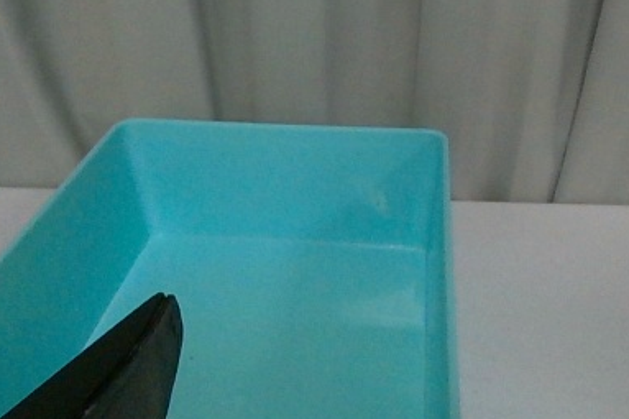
Under 1000 mm from my fingertips to the turquoise plastic bin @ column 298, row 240?
yes
